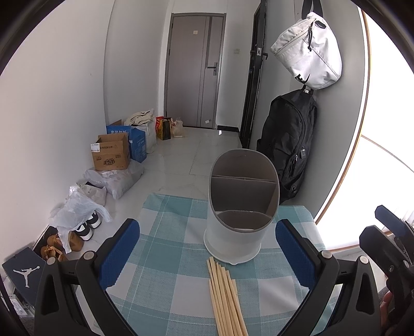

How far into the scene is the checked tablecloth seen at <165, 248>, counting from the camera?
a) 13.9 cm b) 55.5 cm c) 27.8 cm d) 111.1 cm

c

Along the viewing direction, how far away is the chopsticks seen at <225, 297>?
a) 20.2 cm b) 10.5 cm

a

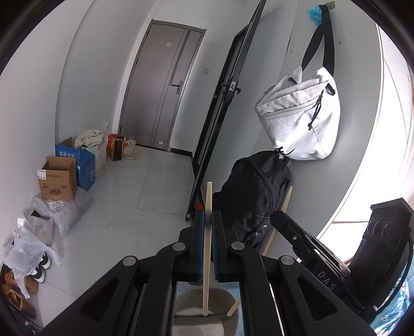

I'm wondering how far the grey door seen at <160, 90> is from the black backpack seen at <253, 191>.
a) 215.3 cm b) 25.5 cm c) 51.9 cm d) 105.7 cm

a

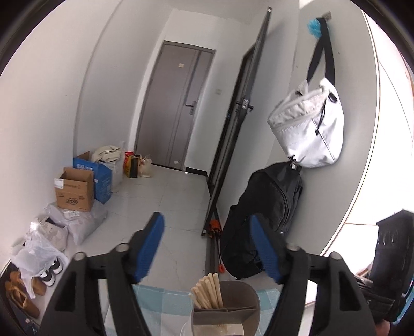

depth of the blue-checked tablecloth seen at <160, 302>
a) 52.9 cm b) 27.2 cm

b

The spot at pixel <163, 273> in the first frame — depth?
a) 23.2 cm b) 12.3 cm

a

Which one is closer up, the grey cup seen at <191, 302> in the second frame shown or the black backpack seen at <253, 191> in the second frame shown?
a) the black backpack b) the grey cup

b

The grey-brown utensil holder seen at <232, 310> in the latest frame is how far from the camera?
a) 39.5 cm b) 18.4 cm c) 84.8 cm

b

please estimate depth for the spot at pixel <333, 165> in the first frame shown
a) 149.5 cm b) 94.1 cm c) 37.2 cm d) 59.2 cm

c

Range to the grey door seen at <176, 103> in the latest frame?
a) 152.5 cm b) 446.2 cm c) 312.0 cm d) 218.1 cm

d

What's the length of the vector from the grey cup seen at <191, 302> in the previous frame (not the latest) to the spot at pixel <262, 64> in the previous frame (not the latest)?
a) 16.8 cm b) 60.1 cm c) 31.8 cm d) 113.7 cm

d

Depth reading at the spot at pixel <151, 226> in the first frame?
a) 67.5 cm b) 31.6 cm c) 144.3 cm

b

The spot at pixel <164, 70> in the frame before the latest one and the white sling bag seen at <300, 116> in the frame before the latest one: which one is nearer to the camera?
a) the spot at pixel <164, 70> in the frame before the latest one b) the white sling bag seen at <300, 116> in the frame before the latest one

b

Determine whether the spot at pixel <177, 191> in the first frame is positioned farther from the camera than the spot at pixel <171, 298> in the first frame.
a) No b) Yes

b

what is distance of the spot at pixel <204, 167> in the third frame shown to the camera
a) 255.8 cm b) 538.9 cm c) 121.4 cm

a

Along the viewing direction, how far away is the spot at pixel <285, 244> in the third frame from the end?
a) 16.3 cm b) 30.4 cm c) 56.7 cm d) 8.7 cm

d

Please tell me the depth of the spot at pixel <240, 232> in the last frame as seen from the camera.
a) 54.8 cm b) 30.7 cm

a

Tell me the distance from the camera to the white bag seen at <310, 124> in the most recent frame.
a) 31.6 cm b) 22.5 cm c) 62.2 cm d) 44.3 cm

a

